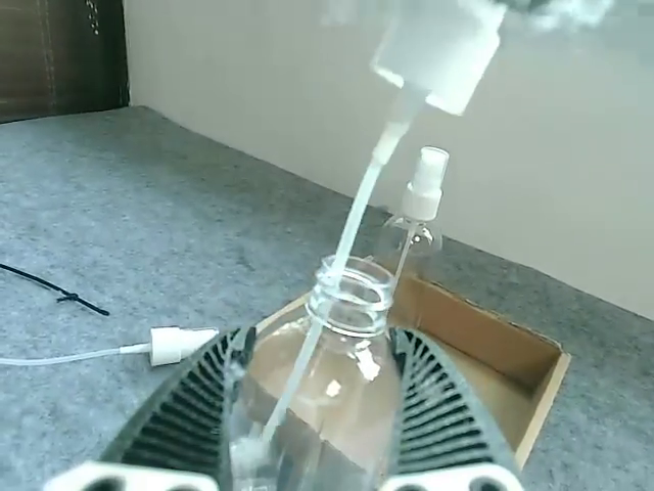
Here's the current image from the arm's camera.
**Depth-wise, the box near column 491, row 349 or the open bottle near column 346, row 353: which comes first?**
The open bottle.

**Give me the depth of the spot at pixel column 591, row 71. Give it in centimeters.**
37.2 centimeters.

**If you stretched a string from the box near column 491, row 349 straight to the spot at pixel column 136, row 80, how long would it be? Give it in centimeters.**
63.3 centimeters.

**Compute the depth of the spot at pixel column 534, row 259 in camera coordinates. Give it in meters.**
0.453 meters.

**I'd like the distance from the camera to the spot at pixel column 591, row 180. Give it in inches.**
15.8 inches.

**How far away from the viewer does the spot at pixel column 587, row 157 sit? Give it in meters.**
0.396 meters.

